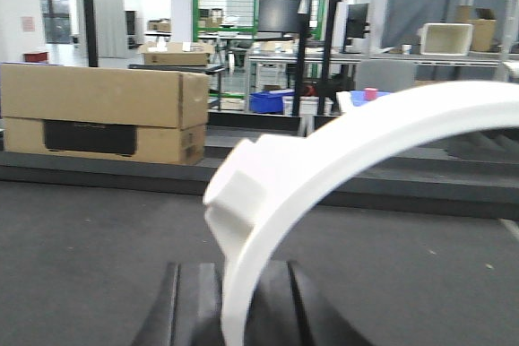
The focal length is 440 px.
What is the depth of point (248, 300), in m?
0.085
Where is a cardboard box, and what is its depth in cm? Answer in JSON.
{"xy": [105, 113], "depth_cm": 110.2}
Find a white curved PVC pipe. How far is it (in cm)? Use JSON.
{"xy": [274, 177], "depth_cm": 8.7}
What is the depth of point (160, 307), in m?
0.089
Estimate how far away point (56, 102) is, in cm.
111.6
